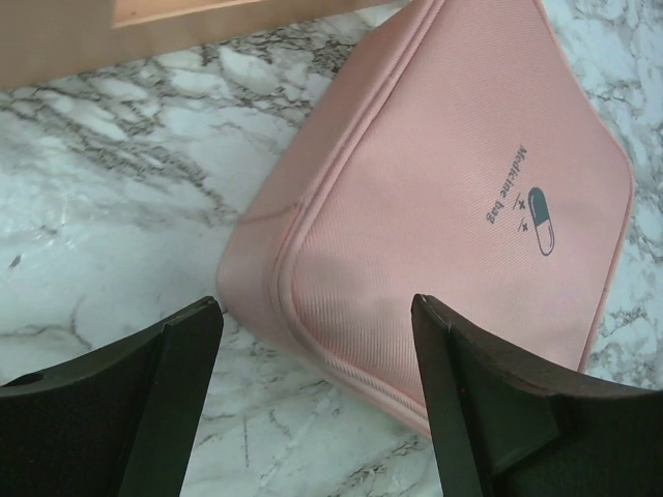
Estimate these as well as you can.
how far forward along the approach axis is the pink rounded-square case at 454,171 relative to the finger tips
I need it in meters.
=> 0.081 meters
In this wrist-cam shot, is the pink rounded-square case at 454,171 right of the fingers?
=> yep
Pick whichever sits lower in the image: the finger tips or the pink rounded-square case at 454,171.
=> the finger tips
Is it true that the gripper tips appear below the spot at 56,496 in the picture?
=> nope
